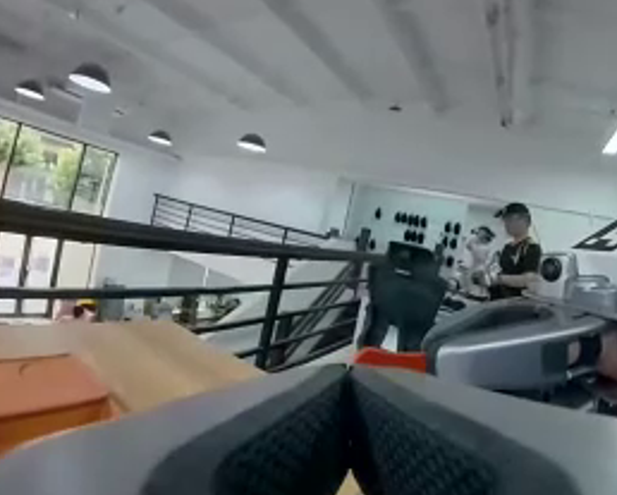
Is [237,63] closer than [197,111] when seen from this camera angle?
Yes

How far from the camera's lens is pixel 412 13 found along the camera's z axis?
10.831ft

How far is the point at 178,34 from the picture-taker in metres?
4.536

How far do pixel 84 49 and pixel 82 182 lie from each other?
241.8 centimetres

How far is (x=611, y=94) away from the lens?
3277mm

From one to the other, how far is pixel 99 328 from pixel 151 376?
0.277 meters

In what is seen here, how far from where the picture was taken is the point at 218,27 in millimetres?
4343

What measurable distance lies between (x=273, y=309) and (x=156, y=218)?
17.735 feet

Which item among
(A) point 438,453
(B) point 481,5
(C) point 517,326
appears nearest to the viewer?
(A) point 438,453

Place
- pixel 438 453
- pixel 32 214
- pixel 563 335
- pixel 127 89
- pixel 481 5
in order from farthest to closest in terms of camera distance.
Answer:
pixel 127 89, pixel 481 5, pixel 32 214, pixel 563 335, pixel 438 453

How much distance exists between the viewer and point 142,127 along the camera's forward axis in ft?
21.502

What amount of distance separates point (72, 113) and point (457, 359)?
7.837 metres

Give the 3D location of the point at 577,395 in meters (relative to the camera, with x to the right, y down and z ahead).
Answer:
(0.167, 0.101, 0.191)

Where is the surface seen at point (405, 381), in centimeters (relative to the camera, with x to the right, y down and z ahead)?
(2.7, 3.9, 10.1)

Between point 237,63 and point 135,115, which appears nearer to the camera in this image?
point 237,63

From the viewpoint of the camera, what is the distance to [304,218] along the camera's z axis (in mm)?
6497

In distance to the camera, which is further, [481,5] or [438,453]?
[481,5]

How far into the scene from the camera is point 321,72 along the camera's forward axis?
5.122 metres

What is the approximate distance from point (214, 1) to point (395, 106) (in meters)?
3.222

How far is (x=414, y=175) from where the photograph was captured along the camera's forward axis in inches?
223.94

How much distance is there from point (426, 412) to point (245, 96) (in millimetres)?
6849

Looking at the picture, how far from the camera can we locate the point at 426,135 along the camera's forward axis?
18.250 ft

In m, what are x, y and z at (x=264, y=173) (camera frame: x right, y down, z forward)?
(-0.834, -1.360, 6.596)
